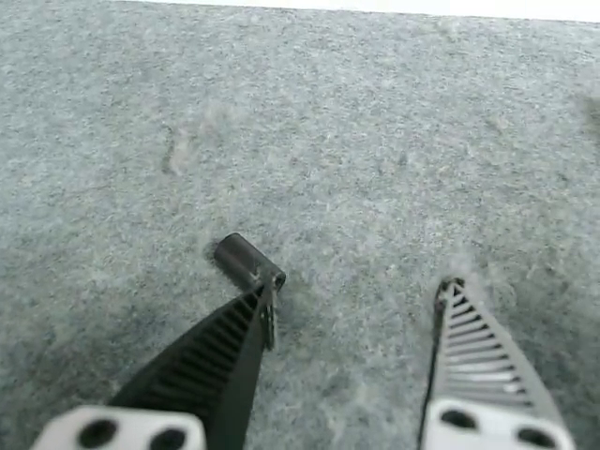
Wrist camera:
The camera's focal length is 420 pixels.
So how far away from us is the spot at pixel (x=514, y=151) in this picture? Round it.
about 27cm

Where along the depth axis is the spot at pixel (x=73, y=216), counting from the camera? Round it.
about 24cm

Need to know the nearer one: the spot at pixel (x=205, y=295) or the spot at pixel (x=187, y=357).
the spot at pixel (x=187, y=357)

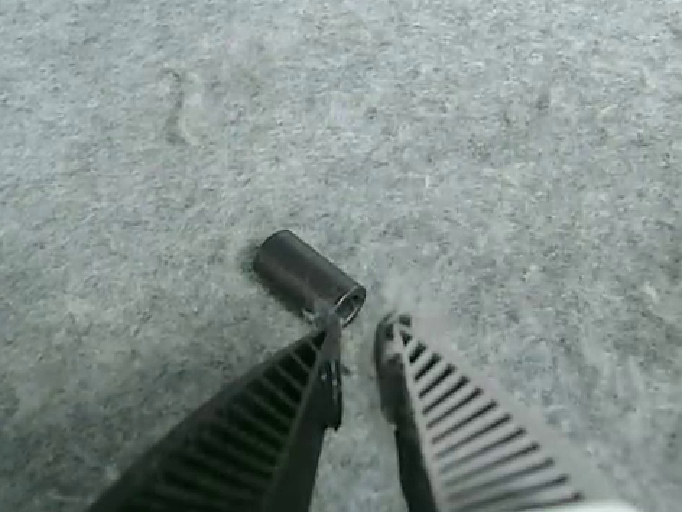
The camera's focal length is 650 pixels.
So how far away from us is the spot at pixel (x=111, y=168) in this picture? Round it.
about 25cm

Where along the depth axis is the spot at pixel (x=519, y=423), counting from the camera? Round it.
about 10cm

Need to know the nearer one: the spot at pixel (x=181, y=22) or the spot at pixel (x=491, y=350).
the spot at pixel (x=491, y=350)

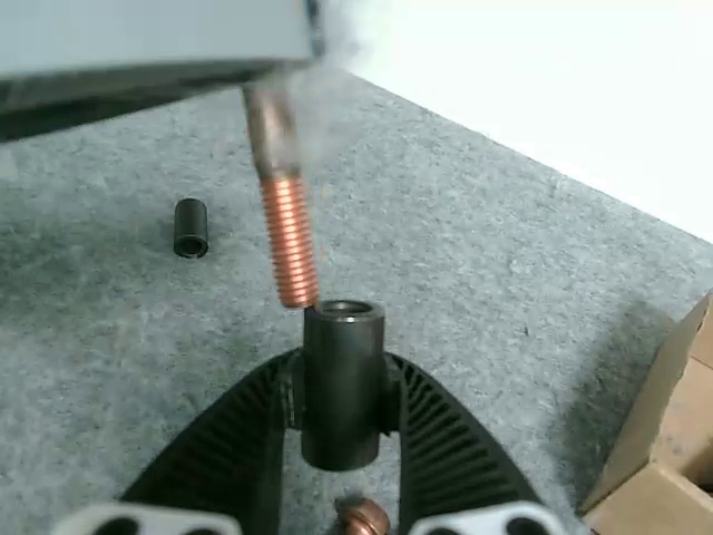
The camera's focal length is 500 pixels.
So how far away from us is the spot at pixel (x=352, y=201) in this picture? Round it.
about 34cm

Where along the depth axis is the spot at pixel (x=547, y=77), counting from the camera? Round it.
about 41cm

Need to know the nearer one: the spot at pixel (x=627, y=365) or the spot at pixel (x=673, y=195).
the spot at pixel (x=627, y=365)

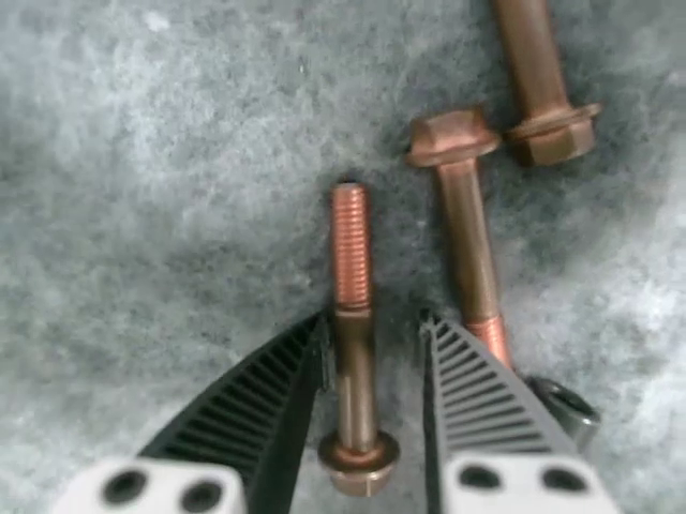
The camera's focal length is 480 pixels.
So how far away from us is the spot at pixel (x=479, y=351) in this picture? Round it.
about 11cm

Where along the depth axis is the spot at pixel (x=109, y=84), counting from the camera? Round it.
about 12cm

